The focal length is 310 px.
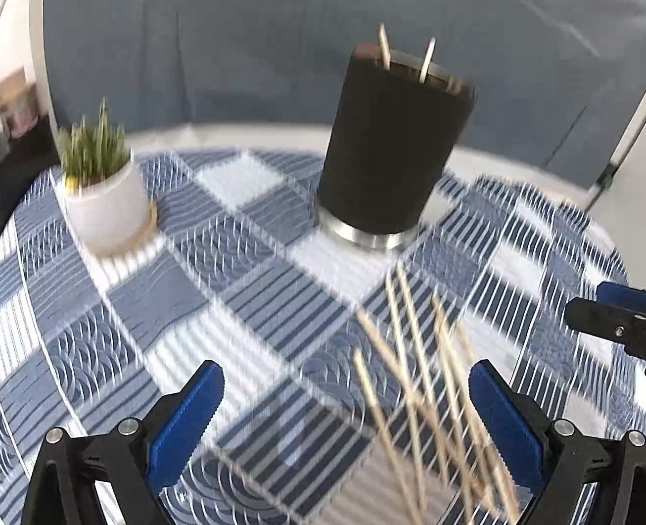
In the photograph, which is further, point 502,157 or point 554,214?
point 502,157

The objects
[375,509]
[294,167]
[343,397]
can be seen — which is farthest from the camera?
[294,167]

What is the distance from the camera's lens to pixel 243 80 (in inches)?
13.54

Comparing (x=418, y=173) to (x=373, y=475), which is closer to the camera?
(x=373, y=475)

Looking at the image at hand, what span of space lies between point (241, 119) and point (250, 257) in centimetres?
24.7

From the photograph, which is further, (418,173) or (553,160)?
(553,160)

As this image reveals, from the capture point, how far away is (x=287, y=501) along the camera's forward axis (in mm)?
139

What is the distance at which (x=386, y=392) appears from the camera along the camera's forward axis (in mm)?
196

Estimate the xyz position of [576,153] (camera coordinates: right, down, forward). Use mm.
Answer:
(574, -264, 484)

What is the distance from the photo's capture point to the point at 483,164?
1.652 ft

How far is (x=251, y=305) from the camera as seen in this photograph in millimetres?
225

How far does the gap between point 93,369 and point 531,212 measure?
22.73 inches

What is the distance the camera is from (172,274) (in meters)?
0.229

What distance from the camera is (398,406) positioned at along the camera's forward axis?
0.190 m

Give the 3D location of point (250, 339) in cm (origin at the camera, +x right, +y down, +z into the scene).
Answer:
(-5.2, 5.4, 20.7)

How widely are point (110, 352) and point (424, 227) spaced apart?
32.2 centimetres

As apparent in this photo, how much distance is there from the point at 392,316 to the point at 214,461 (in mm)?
171

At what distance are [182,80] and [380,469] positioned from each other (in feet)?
1.531

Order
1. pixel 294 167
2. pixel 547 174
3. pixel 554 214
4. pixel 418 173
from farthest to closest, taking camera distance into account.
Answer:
1. pixel 547 174
2. pixel 554 214
3. pixel 294 167
4. pixel 418 173

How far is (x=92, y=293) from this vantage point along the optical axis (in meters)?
0.202

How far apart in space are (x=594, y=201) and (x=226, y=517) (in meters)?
1.032

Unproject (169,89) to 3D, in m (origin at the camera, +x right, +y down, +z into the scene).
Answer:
(-0.211, -0.235, 0.328)

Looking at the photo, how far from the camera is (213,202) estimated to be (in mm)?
291
